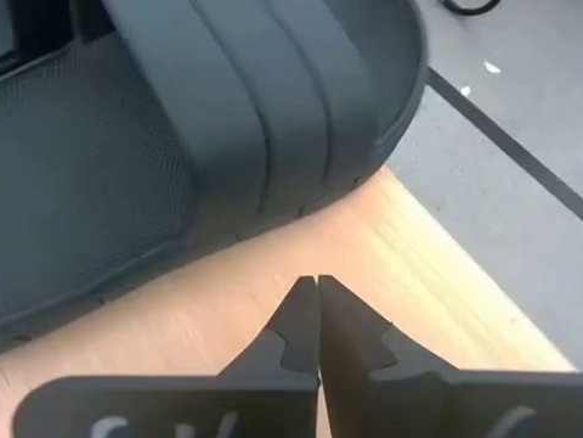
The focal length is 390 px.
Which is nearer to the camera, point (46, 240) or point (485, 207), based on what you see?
point (46, 240)

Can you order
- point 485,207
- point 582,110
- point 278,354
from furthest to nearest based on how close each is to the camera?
point 582,110 > point 485,207 > point 278,354

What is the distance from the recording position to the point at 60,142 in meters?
0.146

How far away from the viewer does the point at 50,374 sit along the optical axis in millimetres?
123

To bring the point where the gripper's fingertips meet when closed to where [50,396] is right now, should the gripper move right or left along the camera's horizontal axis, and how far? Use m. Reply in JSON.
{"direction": "left", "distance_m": 0.029}

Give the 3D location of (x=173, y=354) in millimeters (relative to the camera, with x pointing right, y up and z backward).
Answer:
(-39, -44, -128)

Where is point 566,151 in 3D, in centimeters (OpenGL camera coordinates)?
(91.7, 22.4, -133.1)

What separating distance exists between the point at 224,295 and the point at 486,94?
4.964 ft

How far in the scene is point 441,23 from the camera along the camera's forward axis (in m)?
1.512

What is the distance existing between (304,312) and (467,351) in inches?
3.27

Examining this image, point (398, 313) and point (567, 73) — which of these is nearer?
point (398, 313)

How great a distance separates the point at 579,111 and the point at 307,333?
5.632 ft

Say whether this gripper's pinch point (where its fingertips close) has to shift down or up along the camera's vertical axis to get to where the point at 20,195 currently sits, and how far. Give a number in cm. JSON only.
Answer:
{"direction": "up", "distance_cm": 2.8}

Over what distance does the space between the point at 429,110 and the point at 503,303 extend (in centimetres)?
130.5

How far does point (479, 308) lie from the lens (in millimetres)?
142

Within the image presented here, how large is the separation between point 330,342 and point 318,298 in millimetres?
12

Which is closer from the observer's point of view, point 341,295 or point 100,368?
point 341,295

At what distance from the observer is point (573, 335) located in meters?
1.075

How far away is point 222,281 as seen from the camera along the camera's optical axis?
139mm

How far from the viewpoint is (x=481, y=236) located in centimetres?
115.8

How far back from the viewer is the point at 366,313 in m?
0.082

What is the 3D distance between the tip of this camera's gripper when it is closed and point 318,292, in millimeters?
16

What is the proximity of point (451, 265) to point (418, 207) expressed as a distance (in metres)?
0.025

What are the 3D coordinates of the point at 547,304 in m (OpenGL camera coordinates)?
(0.707, -0.237, -1.100)

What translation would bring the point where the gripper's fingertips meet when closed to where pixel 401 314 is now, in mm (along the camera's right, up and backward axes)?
(30, -14, -29)

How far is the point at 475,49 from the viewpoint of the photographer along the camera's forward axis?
58.06 inches

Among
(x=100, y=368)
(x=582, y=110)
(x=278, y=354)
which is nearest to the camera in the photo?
(x=278, y=354)
